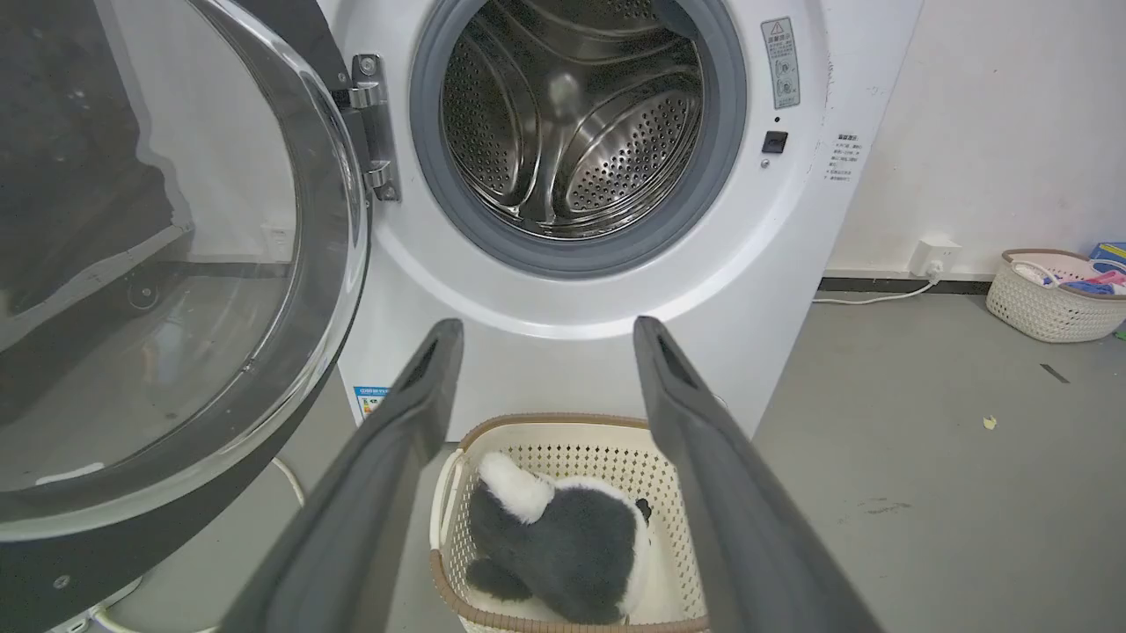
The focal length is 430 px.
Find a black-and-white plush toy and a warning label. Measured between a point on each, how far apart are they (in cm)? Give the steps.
Black-and-white plush toy: pixel (557, 528), depth ≈ 45.8 cm
Warning label: pixel (776, 27), depth ≈ 38.7 cm
Offset in the image plane ≈ 53.5 cm
Depth offset = 45.8 - 38.7 = 7.1 cm
Straight-line distance = √(offset in the image plane² + depth offset²) = √(53.5² + 7.1²) = 54.0 cm
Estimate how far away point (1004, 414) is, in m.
0.784
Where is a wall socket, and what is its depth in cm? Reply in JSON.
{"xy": [936, 249], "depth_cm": 106.1}
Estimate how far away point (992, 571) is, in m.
0.539
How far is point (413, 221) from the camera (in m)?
0.486
